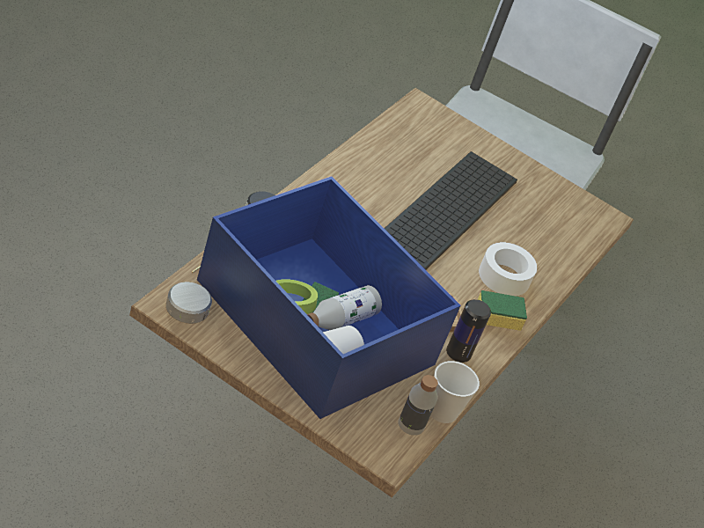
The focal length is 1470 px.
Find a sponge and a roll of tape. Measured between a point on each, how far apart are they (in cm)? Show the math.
Sponge: pixel (505, 310), depth: about 301.1 cm
Roll of tape: pixel (503, 277), depth: about 307.6 cm
Offset across the image: about 6.6 cm
Depth offset = 307.6 - 301.1 = 6.5 cm
Distance = sqrt(offset across the image^2 + depth offset^2) = sqrt(6.6^2 + 6.5^2) = 9.3 cm
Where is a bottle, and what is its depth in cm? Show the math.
Location: (347, 308)
Opposite edges: (340, 294), (349, 323)
Span in pixels = sqrt((349 - 340)^2 + (323 - 294)^2) = 30 px
Actual span: about 5.9 cm
Distance from the camera = focal length * actual span / span in pixels = 1470 * 5.9 / 30 = 289.1 cm
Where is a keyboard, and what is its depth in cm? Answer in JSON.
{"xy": [449, 208], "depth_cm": 324.2}
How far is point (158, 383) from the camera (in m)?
3.610
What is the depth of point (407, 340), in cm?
273.6
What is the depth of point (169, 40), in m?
4.643
